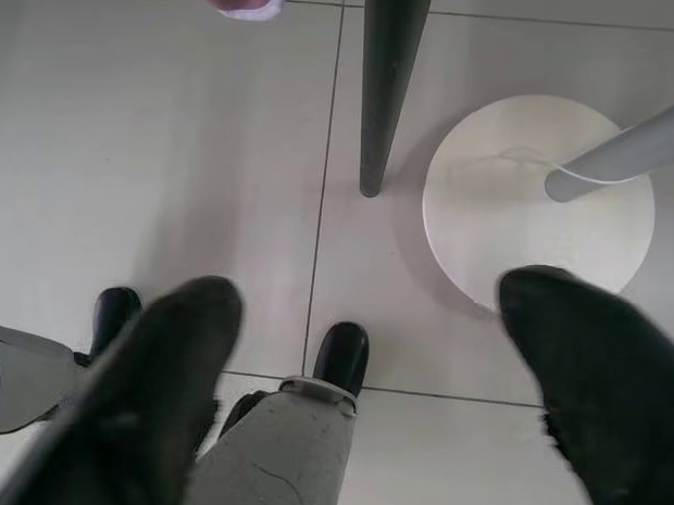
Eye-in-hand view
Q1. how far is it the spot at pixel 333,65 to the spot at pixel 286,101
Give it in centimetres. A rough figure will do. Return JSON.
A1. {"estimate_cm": 9}

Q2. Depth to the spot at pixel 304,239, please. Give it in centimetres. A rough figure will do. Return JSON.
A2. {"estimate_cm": 64}

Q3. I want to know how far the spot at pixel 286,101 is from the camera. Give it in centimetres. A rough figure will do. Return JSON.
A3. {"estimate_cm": 66}

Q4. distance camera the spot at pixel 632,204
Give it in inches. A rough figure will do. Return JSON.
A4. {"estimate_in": 23}

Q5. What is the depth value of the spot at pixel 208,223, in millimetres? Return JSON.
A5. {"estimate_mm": 642}

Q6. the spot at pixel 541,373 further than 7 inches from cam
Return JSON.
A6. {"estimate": false}

